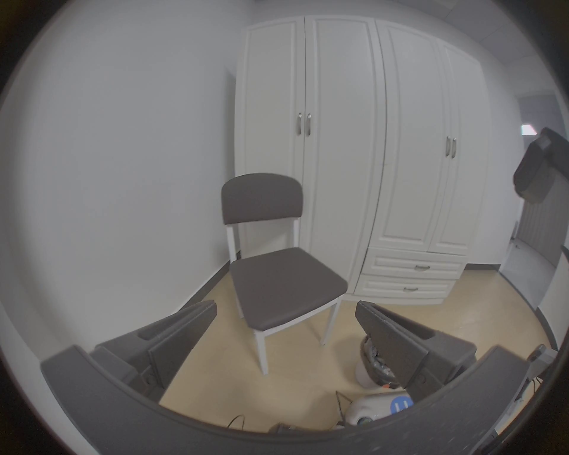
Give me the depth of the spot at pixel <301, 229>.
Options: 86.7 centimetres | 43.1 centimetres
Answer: 86.7 centimetres
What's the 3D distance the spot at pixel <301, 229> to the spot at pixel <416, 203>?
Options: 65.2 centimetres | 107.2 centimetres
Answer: 65.2 centimetres
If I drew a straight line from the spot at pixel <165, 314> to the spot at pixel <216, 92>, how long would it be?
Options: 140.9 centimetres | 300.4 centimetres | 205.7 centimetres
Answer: 140.9 centimetres
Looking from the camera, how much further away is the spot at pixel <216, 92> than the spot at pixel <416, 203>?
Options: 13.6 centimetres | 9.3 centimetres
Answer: 13.6 centimetres
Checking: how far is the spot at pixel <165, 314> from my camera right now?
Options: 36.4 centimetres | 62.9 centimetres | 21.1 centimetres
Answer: 62.9 centimetres
